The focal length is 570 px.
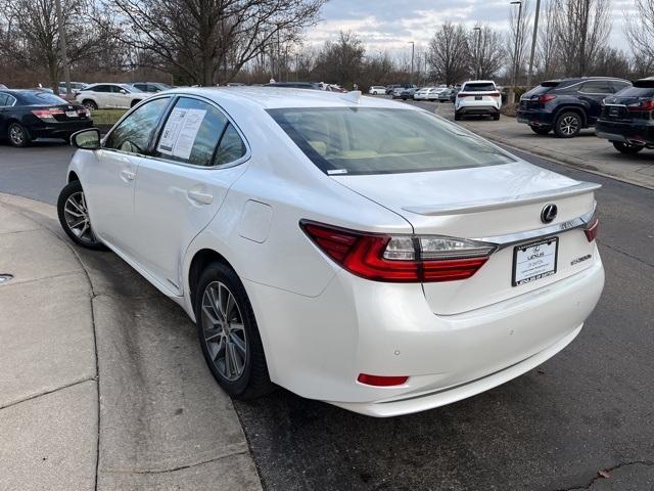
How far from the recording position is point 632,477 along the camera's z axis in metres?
2.48

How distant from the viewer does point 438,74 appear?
79.4 m

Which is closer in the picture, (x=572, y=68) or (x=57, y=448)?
(x=57, y=448)

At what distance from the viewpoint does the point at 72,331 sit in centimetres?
349

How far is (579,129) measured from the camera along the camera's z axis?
16.7 metres

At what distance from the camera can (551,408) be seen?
3.00 metres

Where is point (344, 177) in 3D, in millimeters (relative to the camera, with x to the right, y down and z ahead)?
(79, -302, 2537)

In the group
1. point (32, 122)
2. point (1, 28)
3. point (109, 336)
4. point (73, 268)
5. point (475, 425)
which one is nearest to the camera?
point (475, 425)

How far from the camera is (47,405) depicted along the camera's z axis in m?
2.78

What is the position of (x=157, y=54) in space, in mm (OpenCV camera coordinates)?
(-4467, -5033, 15078)

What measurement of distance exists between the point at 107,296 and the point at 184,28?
467 inches

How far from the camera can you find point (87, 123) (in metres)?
14.5

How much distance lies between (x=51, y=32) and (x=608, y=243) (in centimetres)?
2468

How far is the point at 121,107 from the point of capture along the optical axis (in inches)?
1110

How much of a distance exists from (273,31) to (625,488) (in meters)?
14.6

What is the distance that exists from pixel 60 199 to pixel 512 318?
4495 mm

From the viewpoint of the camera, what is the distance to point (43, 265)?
4.71 meters

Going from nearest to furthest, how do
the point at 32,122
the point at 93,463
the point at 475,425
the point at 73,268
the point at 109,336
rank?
the point at 93,463 → the point at 475,425 → the point at 109,336 → the point at 73,268 → the point at 32,122

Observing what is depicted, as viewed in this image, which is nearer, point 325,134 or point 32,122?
point 325,134

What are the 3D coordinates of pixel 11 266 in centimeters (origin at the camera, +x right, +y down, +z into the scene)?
(-261, 17, 472)

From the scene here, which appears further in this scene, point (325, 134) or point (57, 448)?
point (325, 134)

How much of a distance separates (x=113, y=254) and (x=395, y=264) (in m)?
3.91

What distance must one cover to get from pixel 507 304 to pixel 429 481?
831 millimetres
